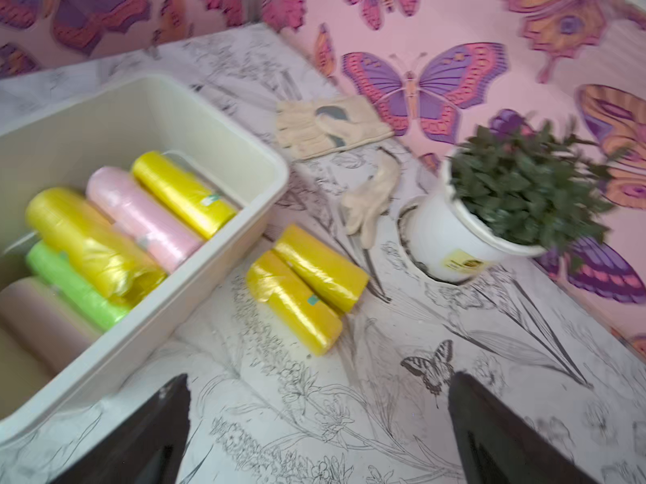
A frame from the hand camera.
If the hand keeps moving straight where it points, how far until the fingertips are level with the pink roll at pixel 143,219 (inches)? Return JSON.
=> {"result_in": 8.0}
Work out how far left or right the storage box at pixel 1,394 is from the claw. Report lengths in inches. Return JSON. Count left as positive.
=> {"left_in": 8.7}
How big is the sideways gap from the hand to the white plant pot at pixel 455,246, and which way (inches)? Return JSON. Count left as positive.
=> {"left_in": -7.0}
Is the yellow roll at pixel 275,284 less than 20 inches from where the fingers end? Return JSON.
=> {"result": true}
Report the distance the white plant pot at pixel 455,246 lies ahead of the fingertips along the gripper's heading. Report lengths in inches. Return JSON.
=> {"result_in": 10.4}
up or down in the cam view to aim at the storage box at pixel 1,394
Return JSON.
=> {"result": "down"}
